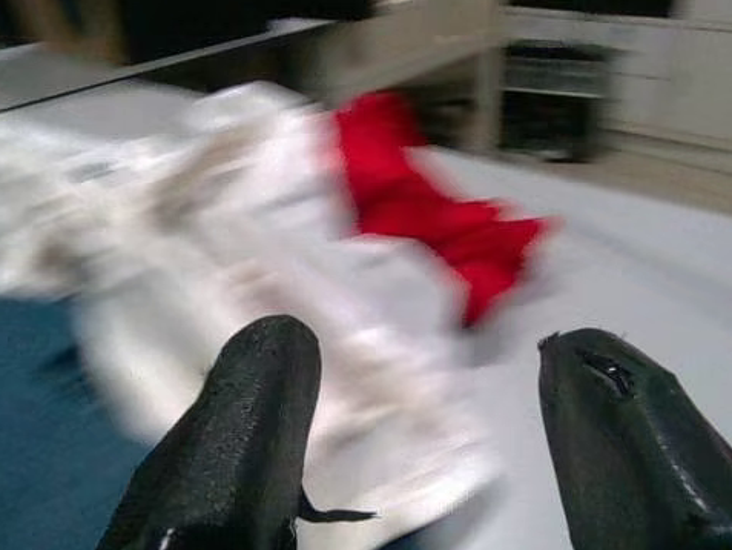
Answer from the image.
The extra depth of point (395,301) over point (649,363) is 184mm.
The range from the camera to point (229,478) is 62mm.
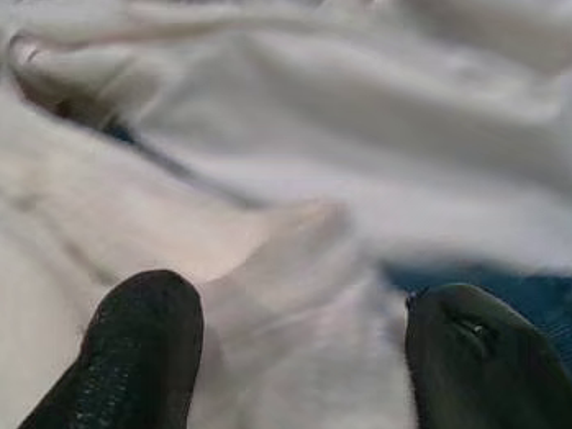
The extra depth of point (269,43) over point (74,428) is 106mm.
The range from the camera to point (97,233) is 139mm.
